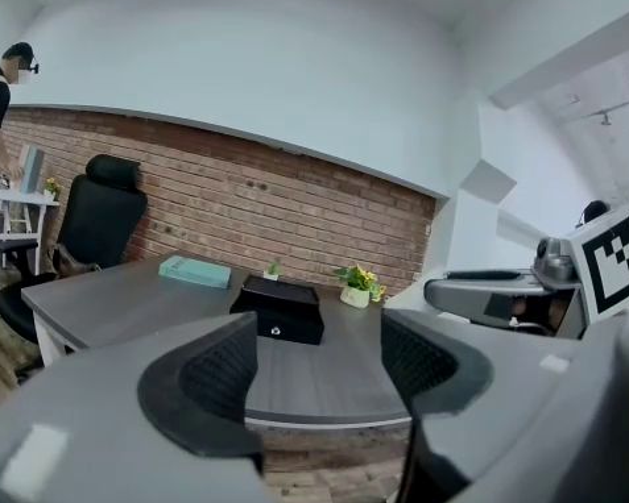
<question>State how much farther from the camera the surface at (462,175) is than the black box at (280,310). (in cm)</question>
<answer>32.0</answer>
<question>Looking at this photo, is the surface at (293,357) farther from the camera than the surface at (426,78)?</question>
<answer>No</answer>
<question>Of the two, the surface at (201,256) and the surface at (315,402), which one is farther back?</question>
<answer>surface at (201,256)</answer>
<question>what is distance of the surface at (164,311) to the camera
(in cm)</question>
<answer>44.2</answer>
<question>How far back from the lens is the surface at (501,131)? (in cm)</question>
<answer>81.3</answer>
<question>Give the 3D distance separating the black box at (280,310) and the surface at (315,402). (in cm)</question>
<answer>33.1</answer>
